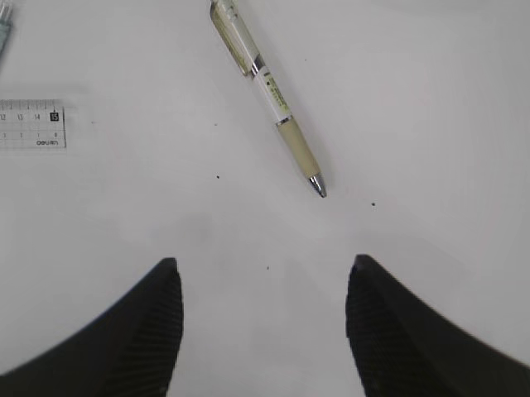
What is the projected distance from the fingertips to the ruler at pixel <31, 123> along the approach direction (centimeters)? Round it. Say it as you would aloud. Fourteen centimetres
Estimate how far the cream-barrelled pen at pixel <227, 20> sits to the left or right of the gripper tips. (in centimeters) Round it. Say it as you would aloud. Two centimetres to the left
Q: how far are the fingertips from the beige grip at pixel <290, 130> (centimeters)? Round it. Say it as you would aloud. Fourteen centimetres
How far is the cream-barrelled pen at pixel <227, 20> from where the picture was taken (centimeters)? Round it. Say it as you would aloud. Twenty-four centimetres
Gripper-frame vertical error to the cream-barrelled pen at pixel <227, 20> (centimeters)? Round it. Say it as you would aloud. Six centimetres up
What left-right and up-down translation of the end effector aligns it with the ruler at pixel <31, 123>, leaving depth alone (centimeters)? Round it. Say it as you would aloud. Thirteen centimetres to the left / one centimetre up
